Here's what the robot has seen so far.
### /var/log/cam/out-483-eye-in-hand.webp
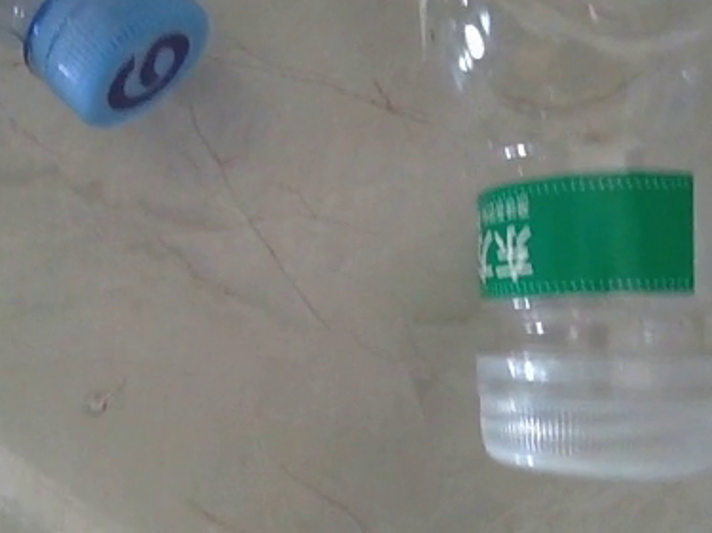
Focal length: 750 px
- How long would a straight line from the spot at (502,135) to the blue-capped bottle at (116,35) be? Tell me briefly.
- About 8.2 cm.
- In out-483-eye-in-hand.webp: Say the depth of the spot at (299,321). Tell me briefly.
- Roughly 16.4 cm.
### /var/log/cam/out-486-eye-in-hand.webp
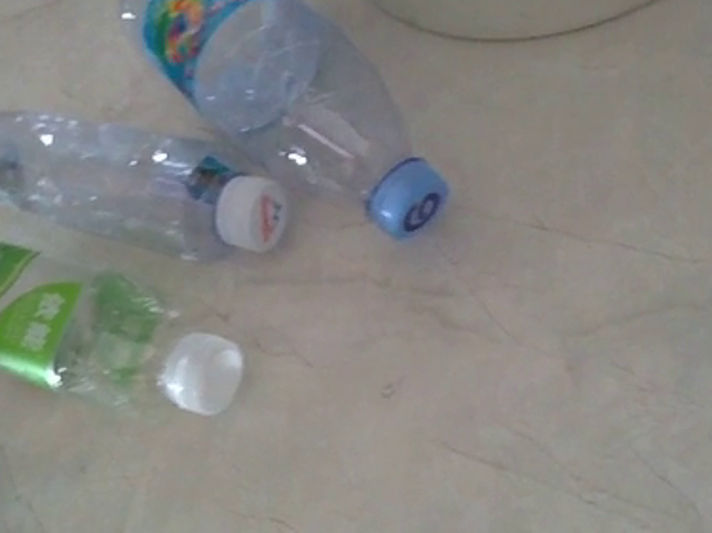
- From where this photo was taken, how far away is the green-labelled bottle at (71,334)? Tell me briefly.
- Estimated at 30.5 cm.
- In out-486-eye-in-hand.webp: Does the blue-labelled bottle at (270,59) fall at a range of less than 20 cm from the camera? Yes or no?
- No.
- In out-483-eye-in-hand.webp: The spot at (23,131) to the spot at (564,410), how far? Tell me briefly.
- About 13.5 cm.
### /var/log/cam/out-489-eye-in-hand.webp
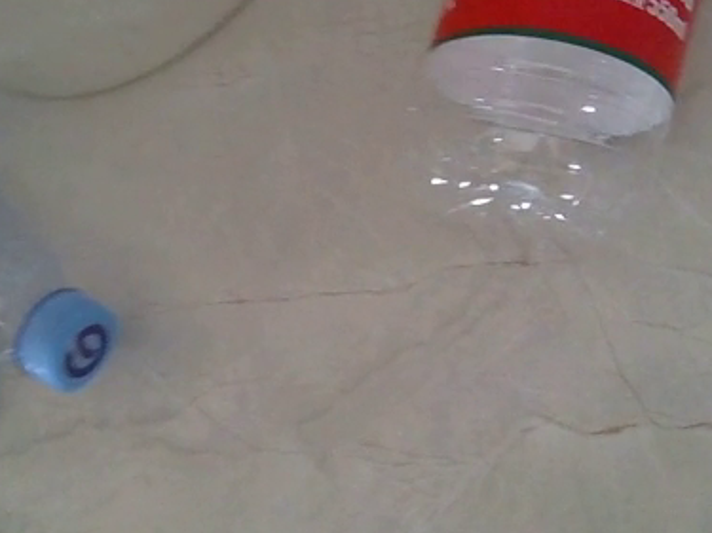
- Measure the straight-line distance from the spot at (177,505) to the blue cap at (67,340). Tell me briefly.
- ~6.9 cm
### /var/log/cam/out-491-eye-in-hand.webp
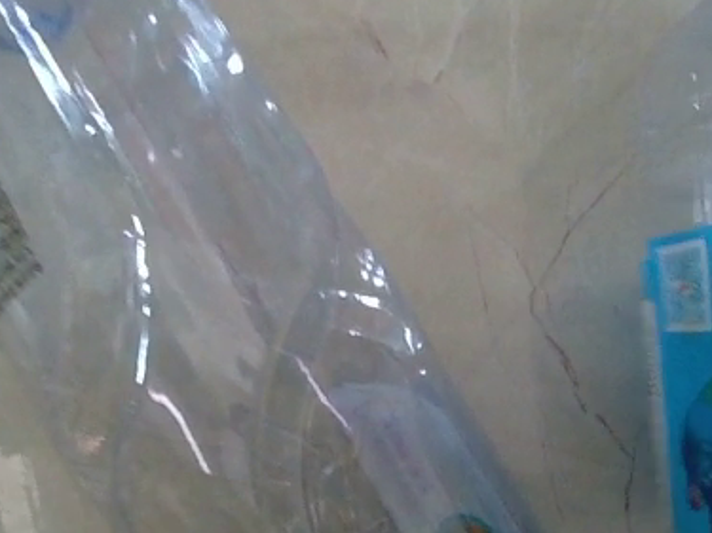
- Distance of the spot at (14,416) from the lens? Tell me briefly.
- Maybe 14.0 cm.
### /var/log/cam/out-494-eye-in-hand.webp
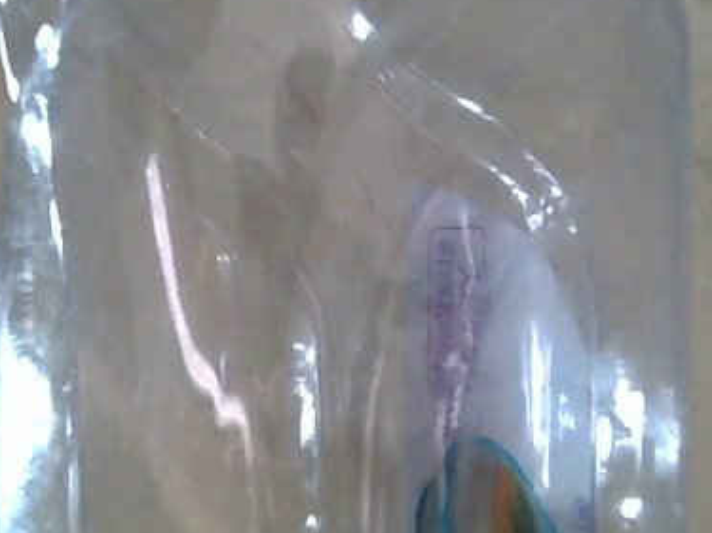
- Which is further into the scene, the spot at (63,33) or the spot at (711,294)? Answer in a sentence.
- I think the spot at (63,33).
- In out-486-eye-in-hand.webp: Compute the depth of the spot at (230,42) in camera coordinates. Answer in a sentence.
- It's 32.1 cm away.
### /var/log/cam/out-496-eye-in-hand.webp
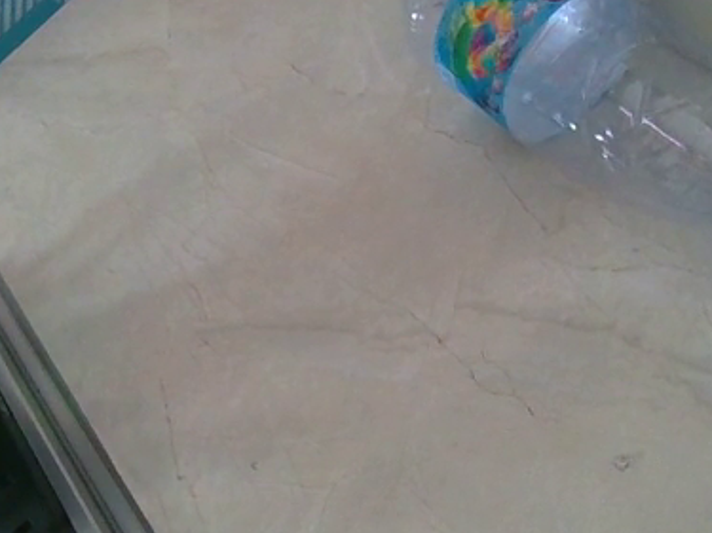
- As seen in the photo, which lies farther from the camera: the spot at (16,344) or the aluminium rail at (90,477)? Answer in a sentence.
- I think the spot at (16,344).
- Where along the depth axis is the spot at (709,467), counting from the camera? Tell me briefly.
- 26.2 cm from the camera.
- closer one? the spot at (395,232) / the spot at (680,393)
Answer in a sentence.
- The closer one is the spot at (680,393).
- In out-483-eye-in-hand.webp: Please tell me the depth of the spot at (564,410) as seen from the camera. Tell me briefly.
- 12.0 cm, roughly.
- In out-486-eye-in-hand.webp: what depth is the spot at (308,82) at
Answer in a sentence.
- The camera is 31.6 cm from the spot at (308,82).
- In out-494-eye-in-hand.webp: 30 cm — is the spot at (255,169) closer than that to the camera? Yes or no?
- Yes.
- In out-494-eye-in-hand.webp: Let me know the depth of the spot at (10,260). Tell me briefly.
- Approximately 16.2 cm.
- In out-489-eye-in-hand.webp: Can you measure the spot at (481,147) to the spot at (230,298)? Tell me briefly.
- Best guess: 9.8 cm.
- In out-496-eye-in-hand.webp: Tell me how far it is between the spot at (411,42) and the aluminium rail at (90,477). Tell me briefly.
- Straight line: 28.3 cm.
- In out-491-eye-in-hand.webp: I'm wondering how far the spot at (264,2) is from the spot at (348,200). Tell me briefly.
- Close to 4.5 cm.
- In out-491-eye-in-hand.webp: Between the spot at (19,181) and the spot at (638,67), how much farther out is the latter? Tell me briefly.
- 4.7 cm behind.
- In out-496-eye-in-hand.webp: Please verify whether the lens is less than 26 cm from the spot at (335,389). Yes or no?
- No.
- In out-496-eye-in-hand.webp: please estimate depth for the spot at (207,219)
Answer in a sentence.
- The spot at (207,219) sits about 40.5 cm away.
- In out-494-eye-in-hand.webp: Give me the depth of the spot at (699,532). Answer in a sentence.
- The spot at (699,532) sits about 13.4 cm away.
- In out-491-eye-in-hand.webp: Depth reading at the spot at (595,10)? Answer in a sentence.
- It's roughly 15.4 cm from the lens.
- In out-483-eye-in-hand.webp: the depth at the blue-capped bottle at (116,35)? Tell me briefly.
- Maybe 12.8 cm.
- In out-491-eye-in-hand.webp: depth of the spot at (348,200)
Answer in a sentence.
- That's 14.7 cm.
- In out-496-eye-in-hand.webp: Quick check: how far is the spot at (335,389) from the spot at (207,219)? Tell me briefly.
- Around 13.2 cm, point to point.
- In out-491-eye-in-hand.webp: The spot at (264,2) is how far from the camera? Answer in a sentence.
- It's 15.4 cm away.
